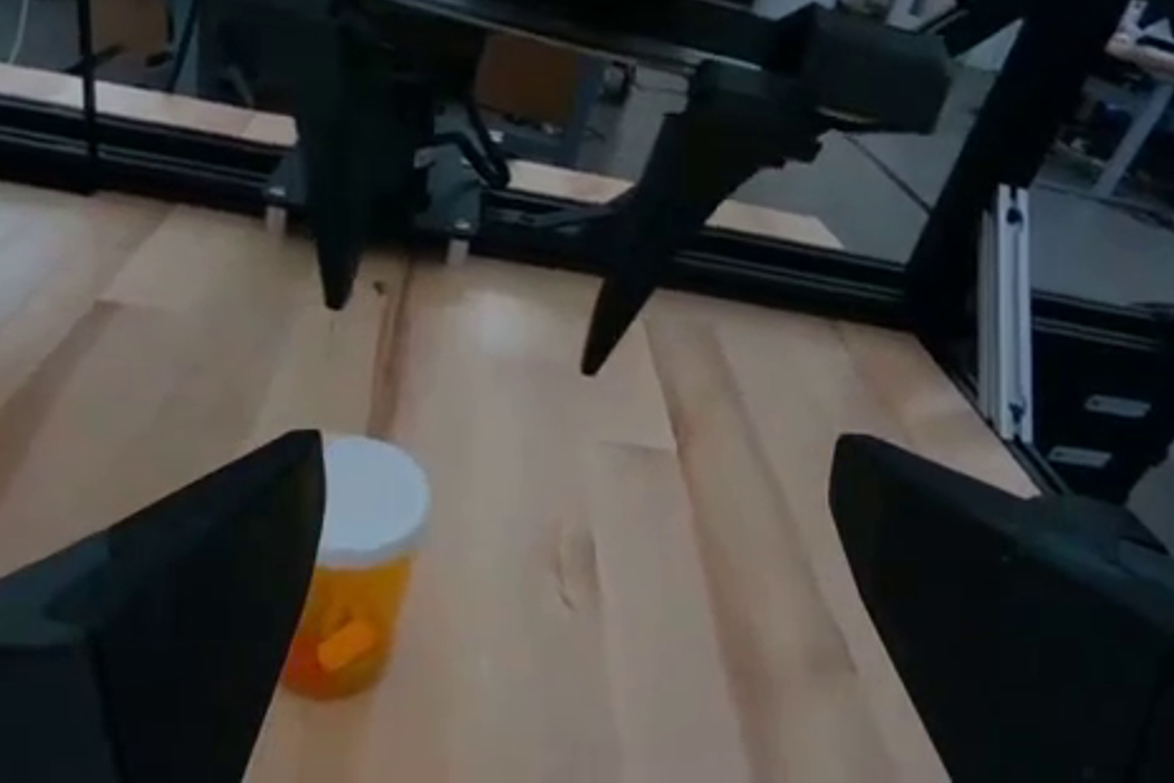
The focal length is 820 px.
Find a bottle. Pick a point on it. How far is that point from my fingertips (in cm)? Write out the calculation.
Where the fingertips would meet: pixel (596, 478), depth ≈ 11.0 cm
Bottle: pixel (344, 597), depth ≈ 21.5 cm
Forward = object depth - fingertip depth = 21.5 - 11.0 = 10.5 cm
Right of the fingertips ≈ -5.6 cm
Down from the fingertips ≈ 5.0 cm
Total distance = sqrt(forward^2 + right^2 + down^2) = sqrt(10.5^2 + (-5.6)^2 + 5.0^2) = 12.9 cm
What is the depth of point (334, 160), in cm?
19.9
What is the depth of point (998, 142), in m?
0.473
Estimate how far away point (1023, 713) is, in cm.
7.4
